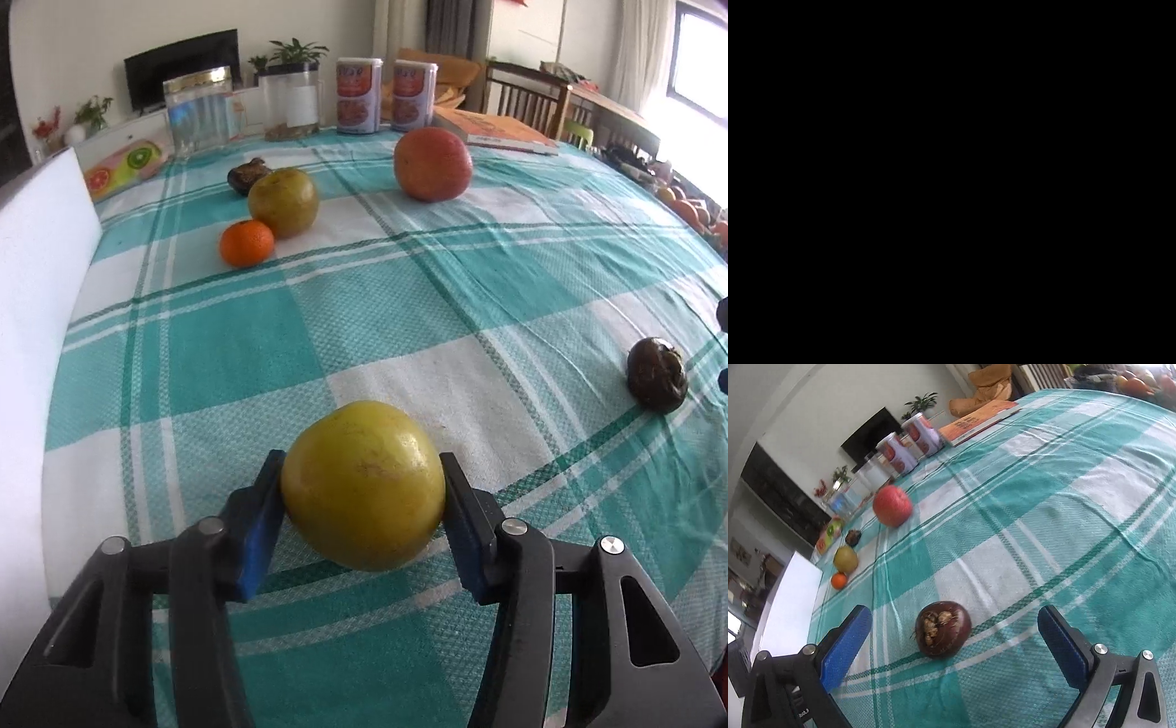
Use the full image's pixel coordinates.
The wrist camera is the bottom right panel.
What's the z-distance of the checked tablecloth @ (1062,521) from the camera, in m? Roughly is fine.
0.15 m
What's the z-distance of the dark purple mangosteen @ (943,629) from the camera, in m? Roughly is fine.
0.13 m
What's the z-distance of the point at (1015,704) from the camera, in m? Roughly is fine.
0.09 m
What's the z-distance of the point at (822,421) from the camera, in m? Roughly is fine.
2.00 m
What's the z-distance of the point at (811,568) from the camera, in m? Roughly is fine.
0.42 m
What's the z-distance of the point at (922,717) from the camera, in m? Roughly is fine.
0.11 m
